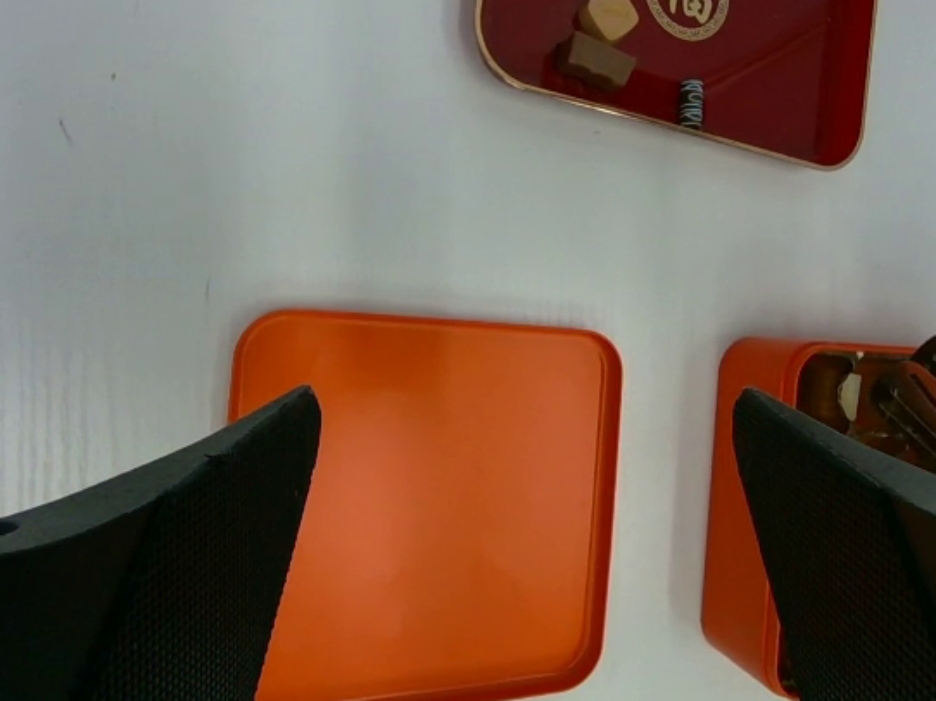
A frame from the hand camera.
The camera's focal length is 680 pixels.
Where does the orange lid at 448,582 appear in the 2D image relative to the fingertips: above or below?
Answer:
below
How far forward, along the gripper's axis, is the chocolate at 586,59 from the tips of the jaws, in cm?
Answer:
22.6
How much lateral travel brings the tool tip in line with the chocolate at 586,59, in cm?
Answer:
2.8 to the right
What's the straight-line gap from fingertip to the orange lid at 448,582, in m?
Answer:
0.212
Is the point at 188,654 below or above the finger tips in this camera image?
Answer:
below
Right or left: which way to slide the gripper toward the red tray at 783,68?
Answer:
right
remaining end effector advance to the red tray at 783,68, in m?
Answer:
0.286
